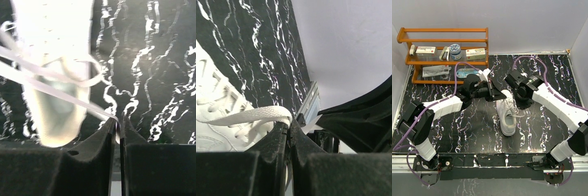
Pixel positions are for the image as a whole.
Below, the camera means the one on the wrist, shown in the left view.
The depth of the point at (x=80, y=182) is five centimetres.
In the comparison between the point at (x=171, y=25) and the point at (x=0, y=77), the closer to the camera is the point at (x=171, y=25).
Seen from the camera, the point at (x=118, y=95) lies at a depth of thirty-two centimetres.
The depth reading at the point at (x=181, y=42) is twenty-seven centimetres.
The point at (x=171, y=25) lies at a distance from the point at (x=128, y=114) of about seventeen centimetres.
